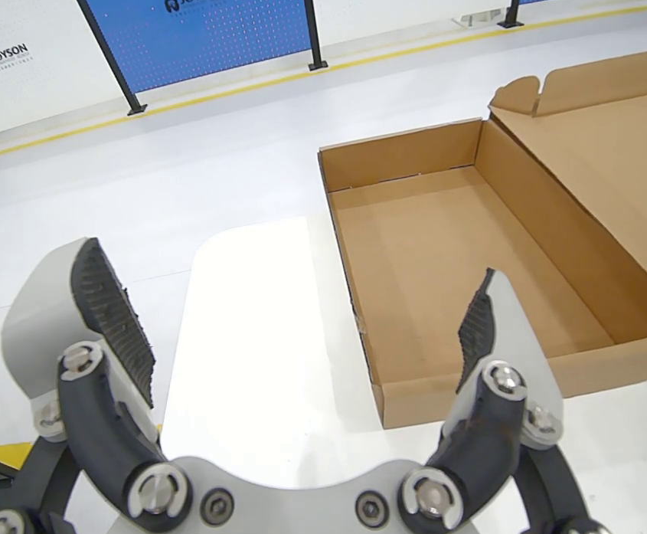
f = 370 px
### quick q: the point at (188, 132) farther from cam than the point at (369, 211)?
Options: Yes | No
Yes

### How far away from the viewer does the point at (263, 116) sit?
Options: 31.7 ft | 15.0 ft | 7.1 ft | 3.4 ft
7.1 ft

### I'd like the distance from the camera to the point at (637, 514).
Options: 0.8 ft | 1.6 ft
0.8 ft

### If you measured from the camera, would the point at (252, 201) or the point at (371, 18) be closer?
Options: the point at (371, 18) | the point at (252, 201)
the point at (252, 201)

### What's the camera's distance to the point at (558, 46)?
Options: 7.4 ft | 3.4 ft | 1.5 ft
7.4 ft

